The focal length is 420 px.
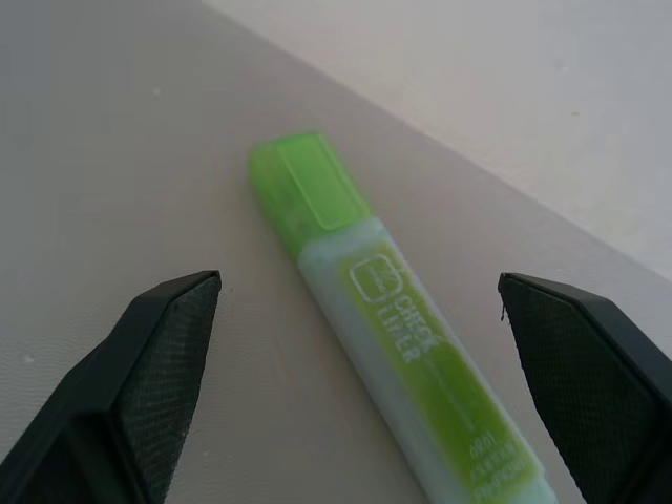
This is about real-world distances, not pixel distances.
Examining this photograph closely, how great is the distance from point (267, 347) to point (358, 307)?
26 mm

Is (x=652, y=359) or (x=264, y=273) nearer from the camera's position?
(x=652, y=359)

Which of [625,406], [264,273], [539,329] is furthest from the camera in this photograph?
[264,273]

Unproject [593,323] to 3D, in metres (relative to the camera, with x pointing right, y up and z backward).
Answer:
(0.043, -0.012, -0.068)

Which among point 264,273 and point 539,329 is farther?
point 264,273

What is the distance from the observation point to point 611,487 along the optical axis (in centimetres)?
6.3

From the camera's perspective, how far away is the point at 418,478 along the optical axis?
9.2cm

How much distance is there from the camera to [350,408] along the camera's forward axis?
0.104m

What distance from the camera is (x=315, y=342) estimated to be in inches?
4.34

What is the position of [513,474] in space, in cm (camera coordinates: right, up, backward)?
(3.8, -4.7, -8.7)

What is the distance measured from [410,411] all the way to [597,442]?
0.037 metres

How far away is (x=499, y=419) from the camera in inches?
3.61

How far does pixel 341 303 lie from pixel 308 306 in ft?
0.054

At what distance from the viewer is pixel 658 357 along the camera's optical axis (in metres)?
0.061

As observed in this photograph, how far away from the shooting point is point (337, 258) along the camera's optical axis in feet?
0.343

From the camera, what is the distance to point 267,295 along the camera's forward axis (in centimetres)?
11.3

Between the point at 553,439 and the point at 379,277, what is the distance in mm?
50

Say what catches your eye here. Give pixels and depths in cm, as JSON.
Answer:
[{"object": "short light green translucent marker", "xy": [394, 320], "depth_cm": 9.9}]
